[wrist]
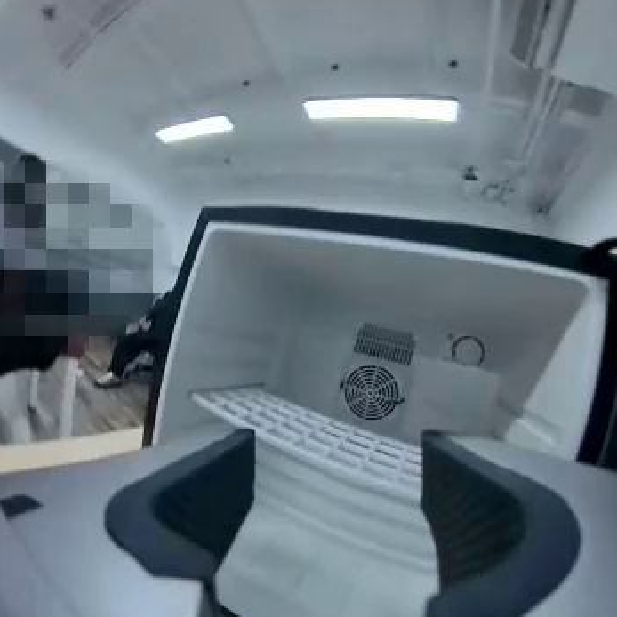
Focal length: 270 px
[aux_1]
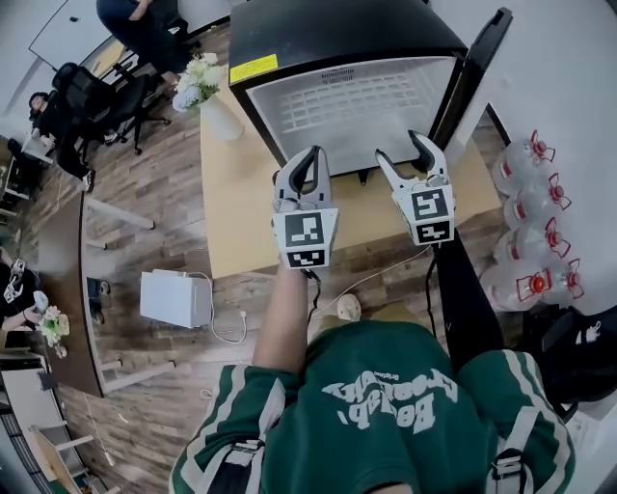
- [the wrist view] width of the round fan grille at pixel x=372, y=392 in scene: 8 cm
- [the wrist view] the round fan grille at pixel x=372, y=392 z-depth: 37 cm
